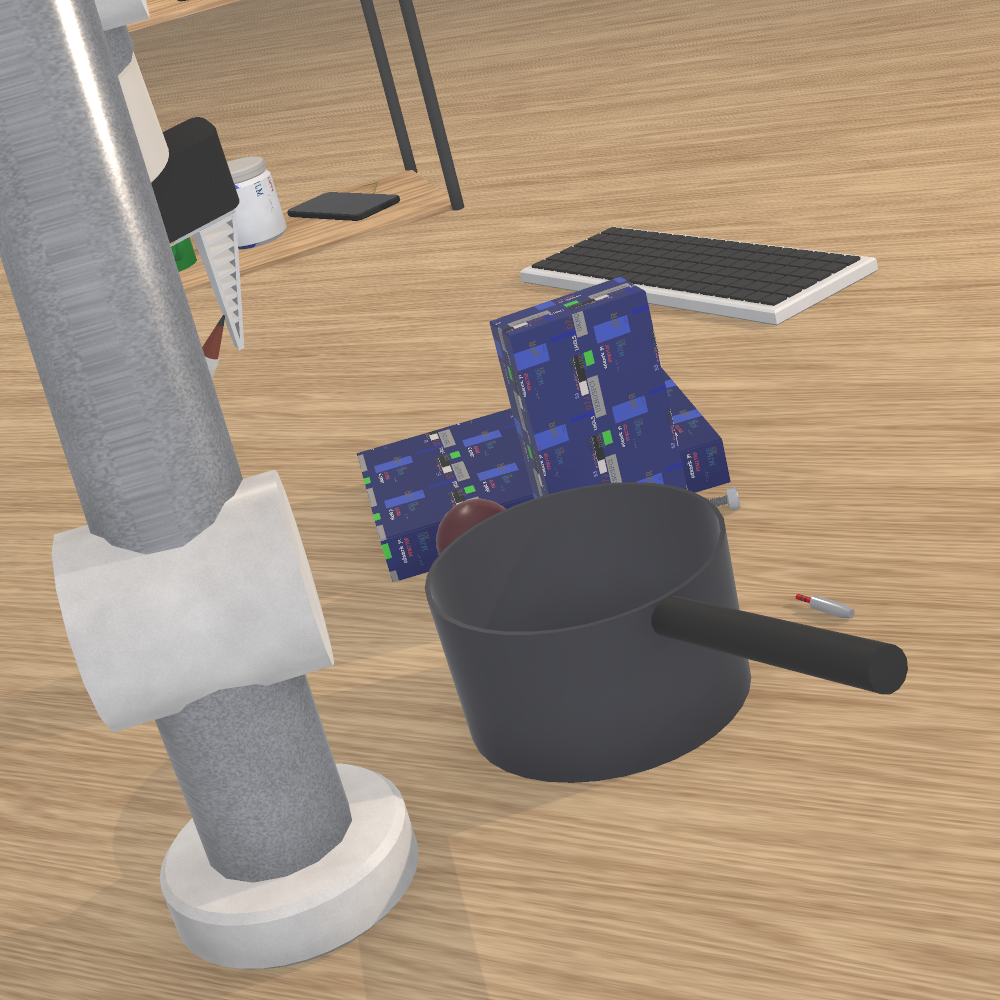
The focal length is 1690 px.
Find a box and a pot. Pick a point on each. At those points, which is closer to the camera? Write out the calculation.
Box: at (589, 390), depth ≈ 103.0 cm
Pot: at (625, 662), depth ≈ 86.9 cm
Comparison: 86.9 < 103.0
Closer: pot
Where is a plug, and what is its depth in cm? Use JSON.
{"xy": [827, 606], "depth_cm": 99.3}
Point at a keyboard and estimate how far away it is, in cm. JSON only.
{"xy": [705, 272], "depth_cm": 155.6}
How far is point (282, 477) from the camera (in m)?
1.40
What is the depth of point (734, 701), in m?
0.92
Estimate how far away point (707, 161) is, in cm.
196.4
